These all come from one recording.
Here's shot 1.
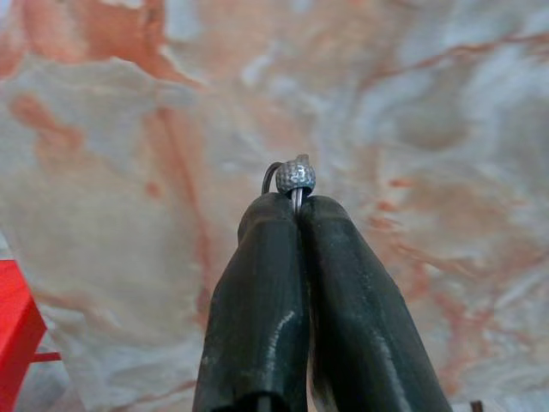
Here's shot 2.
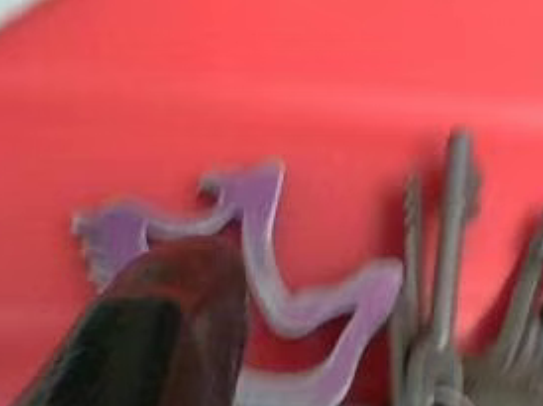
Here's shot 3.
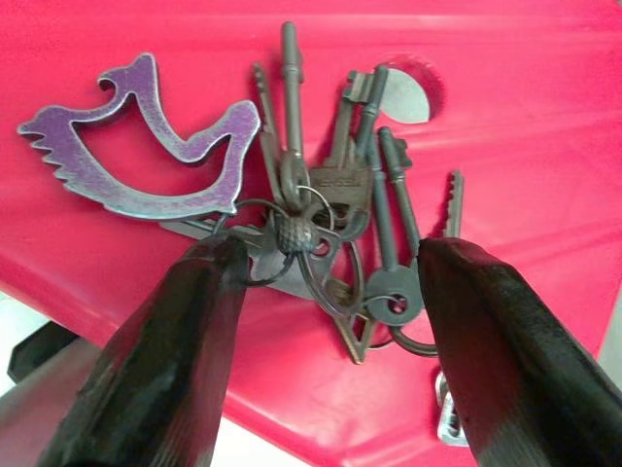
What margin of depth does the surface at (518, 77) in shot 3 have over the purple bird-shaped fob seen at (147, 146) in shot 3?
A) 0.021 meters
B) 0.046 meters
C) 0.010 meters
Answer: B
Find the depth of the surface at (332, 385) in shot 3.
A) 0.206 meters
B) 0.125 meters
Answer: B
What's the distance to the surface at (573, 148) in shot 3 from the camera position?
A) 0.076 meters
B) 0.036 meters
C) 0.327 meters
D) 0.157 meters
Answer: D
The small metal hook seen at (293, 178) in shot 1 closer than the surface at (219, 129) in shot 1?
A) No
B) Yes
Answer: B
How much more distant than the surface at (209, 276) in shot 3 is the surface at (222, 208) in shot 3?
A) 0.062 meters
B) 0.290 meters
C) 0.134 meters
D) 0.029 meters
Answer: D
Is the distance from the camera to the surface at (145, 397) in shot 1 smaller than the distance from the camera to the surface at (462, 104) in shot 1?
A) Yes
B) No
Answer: B
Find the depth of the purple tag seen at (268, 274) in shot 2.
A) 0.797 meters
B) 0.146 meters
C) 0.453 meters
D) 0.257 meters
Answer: B
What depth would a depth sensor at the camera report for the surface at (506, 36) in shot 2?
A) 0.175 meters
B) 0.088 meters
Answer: A
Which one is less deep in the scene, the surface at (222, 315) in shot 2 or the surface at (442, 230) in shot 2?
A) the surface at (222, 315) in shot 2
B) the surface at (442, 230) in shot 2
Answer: A
